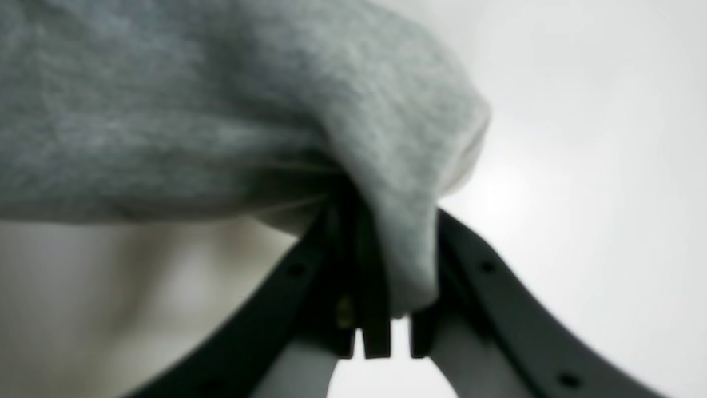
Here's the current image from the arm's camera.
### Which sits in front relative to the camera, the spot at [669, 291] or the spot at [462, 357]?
the spot at [462, 357]

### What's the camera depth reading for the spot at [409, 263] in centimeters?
approximately 9.1 cm

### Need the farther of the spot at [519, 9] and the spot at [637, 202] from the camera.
the spot at [637, 202]

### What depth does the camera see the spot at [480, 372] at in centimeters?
approximately 7.1 cm

